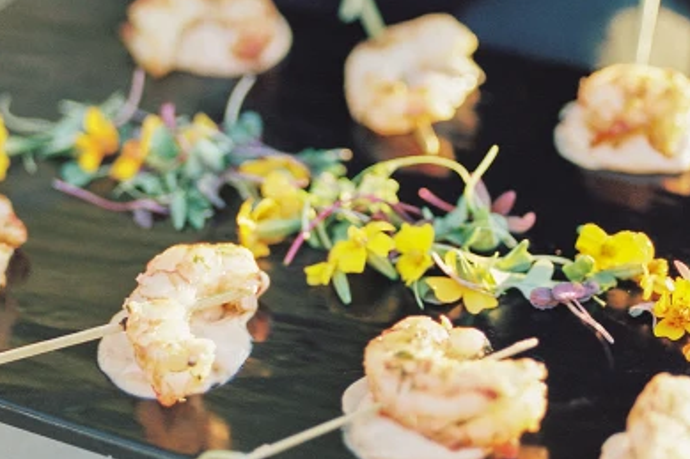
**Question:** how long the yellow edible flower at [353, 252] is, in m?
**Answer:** 0.027 meters

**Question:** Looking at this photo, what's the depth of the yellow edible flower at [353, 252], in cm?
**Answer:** 58.4 centimeters

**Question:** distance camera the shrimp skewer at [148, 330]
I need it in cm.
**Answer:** 54.2 centimeters

